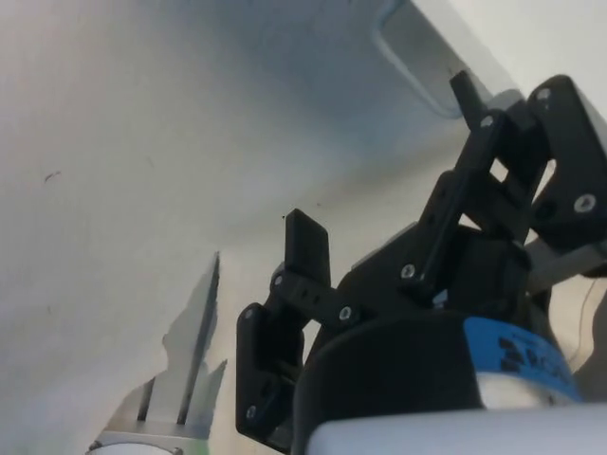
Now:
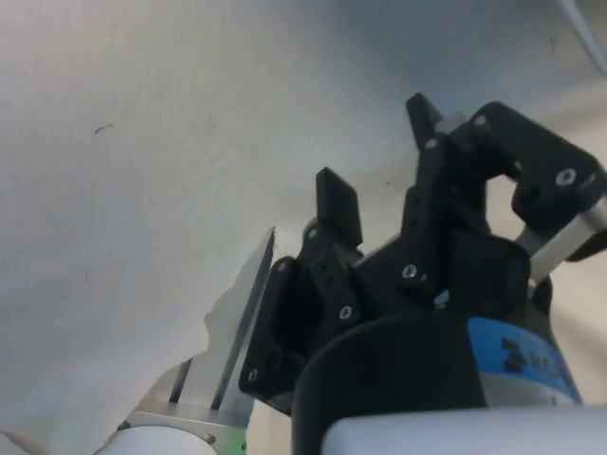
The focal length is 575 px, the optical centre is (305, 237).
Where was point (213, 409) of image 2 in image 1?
[180, 423]
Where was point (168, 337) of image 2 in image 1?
[130, 361]
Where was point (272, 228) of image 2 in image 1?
[217, 253]
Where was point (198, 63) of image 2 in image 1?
[133, 112]
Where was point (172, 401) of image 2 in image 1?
[139, 419]
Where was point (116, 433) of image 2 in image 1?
[89, 452]
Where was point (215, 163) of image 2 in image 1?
[158, 199]
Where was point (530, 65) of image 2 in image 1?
[433, 91]
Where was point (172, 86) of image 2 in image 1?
[111, 134]
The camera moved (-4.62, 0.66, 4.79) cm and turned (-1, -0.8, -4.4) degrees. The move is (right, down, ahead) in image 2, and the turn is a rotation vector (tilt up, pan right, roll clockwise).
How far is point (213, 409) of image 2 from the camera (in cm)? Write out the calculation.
Match in image 1: (180, 423)
Lens distortion: small
Without the rotation = (180, 423) rotated by (1, 0.8, 4.4) degrees = (176, 402)
Disparity in x = 176 - 213 = -37 px
Pixels from centre = 176 - 305 = -129 px
Depth = (focal length * move right - pixels from centre * move ahead) / disparity = (575 * (-4.62) - (-129) * 4.79) / (-37) = (-2656.5 - (-617.91)) / (-37) = -2038.59 / (-37) = 55.1 cm
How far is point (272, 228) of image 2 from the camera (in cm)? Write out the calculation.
Match in image 1: (217, 253)
Lens distortion: small
Without the rotation = (217, 253) rotated by (1, 0.8, 4.4) degrees = (225, 236)
Disparity in x = 225 - 272 = -47 px
Pixels from centre = 225 - 305 = -80 px
Depth = (focal length * move right - pixels from centre * move ahead) / disparity = (575 * (-4.62) - (-80) * 4.79) / (-47) = (-2656.5 - (-383.2)) / (-47) = -2273.3 / (-47) = 48.4 cm
